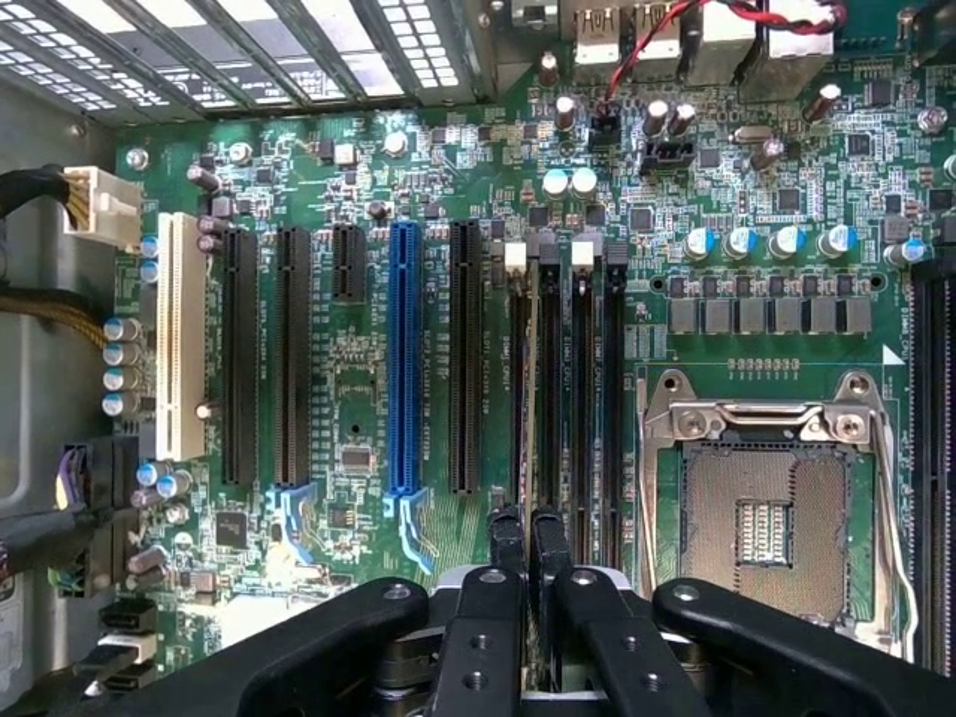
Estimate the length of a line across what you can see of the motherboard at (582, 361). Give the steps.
Real size ≈ 27.0 cm
Edge pixels: (110, 370), (912, 355)
Apparent size = √((912 − 110)² + (370 − 355)²) = 802 px
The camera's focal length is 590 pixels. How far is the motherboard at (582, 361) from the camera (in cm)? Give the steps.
Depth = focal length × real size ÷ apparent size = 590 × 27.0 ÷ 802 = 19.9 cm
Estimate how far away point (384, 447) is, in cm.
20.5
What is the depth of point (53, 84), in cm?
18.7
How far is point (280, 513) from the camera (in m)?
0.194
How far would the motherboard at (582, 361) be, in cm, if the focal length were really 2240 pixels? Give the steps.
Depth = focal length × real size ÷ apparent size = 2240 × 27.0 ÷ 802 = 75.4 cm
